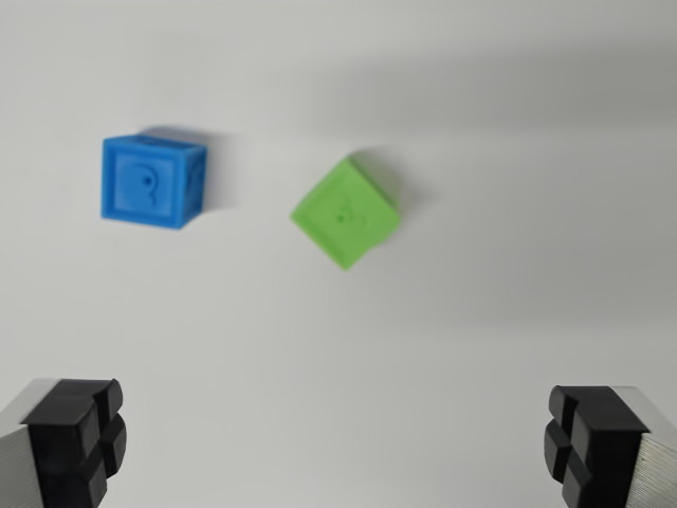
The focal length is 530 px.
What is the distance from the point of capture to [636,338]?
428 millimetres

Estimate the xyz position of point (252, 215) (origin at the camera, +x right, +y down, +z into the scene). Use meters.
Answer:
(-0.073, -0.031, 0.413)

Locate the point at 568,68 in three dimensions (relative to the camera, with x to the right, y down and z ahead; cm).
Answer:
(15.4, -13.1, 37.6)

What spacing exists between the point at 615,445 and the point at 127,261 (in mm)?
403

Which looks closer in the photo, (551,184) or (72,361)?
(551,184)

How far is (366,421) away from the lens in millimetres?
458

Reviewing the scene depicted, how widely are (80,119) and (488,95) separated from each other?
297 mm

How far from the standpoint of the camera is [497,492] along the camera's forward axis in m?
0.47

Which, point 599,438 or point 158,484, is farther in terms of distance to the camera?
point 158,484

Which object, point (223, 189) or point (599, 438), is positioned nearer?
point (599, 438)

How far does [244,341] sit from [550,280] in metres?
0.25

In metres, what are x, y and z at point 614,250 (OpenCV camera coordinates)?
(0.203, -0.004, 0.410)

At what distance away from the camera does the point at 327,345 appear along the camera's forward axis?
44.0 cm

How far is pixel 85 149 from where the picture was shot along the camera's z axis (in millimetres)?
404

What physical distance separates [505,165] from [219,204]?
0.22m

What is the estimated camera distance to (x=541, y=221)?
406 mm

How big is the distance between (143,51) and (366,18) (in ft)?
0.52

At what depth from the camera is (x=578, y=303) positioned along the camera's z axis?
1.384 feet

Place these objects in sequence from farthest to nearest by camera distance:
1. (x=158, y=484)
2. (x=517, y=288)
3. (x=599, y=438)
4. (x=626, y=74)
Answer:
(x=158, y=484)
(x=517, y=288)
(x=626, y=74)
(x=599, y=438)

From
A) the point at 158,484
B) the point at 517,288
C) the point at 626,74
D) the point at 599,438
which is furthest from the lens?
the point at 158,484

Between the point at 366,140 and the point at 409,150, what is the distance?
3.3 cm

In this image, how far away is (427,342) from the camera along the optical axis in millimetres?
436

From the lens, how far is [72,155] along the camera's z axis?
1.330 feet
